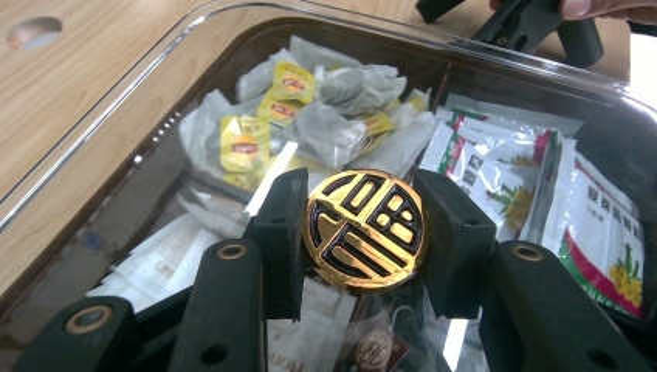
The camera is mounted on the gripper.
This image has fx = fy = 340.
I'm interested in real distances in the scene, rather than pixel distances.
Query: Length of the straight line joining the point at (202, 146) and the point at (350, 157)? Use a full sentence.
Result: The segment joining the point at (202, 146) and the point at (350, 157) has a length of 7.8 cm.
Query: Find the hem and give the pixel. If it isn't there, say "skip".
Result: skip
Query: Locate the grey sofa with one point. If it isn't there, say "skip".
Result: skip
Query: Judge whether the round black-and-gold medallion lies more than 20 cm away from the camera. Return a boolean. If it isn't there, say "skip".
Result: false
